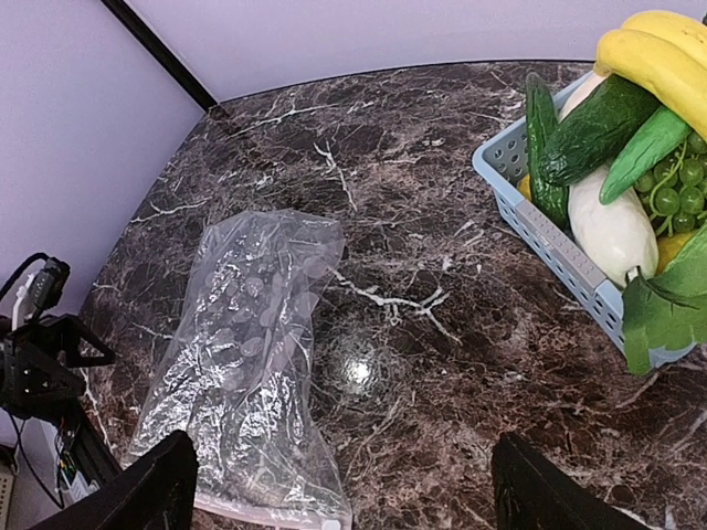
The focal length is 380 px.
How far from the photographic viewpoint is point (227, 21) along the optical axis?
61.4 cm

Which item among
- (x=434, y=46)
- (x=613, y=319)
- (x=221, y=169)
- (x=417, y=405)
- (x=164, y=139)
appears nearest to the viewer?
(x=613, y=319)

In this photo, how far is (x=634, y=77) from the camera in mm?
163

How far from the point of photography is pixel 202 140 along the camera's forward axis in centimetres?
75.7

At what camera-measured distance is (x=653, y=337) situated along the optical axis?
0.422 ft

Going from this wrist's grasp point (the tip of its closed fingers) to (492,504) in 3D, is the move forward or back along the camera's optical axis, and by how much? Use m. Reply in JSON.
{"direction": "forward", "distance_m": 0.124}

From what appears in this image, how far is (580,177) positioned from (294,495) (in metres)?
0.333

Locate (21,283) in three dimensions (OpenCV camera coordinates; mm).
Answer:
(-666, 37, 587)

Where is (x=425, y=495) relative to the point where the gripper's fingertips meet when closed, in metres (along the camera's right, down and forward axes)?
(0.061, 0.120, 0.149)

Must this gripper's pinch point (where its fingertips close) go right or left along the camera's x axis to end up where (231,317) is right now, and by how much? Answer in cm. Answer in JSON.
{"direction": "left", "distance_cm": 12.0}

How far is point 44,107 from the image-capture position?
1.881 ft

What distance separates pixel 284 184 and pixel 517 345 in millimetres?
372

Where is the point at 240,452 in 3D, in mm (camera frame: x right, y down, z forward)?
(-102, 185, 334)

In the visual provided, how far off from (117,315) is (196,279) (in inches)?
10.25

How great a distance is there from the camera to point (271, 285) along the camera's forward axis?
38.2cm

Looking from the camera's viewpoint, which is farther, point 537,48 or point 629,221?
point 537,48

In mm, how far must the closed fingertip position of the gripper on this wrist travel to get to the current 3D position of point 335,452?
226

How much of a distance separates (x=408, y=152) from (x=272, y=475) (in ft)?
1.235

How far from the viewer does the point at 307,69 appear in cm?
66.2

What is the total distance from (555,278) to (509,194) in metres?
0.091

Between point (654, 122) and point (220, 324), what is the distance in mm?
442

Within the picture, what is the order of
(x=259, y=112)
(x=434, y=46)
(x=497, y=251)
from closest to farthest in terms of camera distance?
(x=497, y=251) < (x=434, y=46) < (x=259, y=112)

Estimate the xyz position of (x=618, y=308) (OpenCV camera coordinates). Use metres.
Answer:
(0.152, 0.024, 0.171)

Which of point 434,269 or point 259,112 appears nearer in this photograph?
point 434,269

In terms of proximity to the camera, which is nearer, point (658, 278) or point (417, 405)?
point (658, 278)

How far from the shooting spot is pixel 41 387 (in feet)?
0.931

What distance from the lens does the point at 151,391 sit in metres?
0.437
